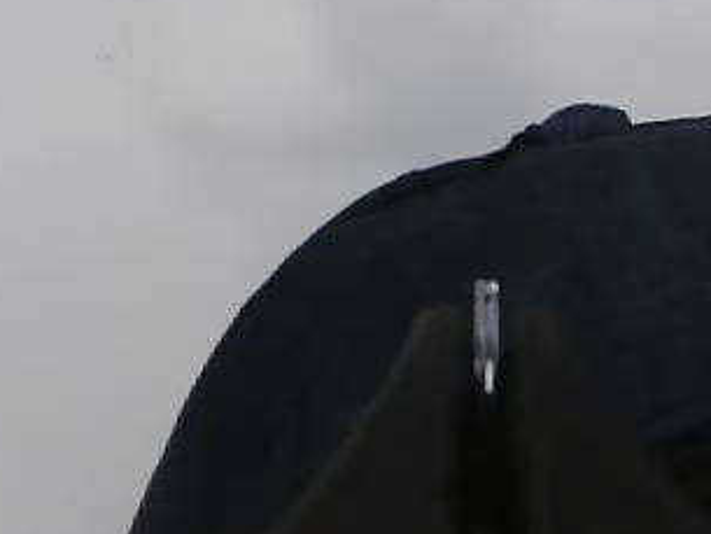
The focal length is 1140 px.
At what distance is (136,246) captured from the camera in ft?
1.485

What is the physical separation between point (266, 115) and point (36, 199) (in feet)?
0.326

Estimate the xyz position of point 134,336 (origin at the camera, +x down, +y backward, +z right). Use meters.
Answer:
(0.024, -0.429, -0.078)

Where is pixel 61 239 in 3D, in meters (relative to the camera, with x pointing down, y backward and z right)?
(-0.012, -0.453, -0.110)

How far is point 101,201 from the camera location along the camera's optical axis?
465mm

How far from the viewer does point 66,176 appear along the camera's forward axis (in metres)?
0.471

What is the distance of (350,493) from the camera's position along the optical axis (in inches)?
3.41

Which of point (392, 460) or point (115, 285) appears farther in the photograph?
point (115, 285)

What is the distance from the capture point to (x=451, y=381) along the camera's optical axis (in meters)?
0.102

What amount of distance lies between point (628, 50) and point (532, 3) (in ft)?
0.178

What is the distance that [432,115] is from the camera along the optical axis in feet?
1.665

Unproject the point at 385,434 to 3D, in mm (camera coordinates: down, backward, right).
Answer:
(13, -94, 3)

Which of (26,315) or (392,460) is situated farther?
(26,315)

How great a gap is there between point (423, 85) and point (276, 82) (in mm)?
66

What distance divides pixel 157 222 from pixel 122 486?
0.110 meters

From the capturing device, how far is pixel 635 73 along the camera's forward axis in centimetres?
53.5

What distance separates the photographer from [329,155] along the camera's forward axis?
1.601ft

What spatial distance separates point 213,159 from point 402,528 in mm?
409

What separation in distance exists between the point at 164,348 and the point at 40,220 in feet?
0.252

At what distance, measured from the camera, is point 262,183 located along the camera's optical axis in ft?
1.562
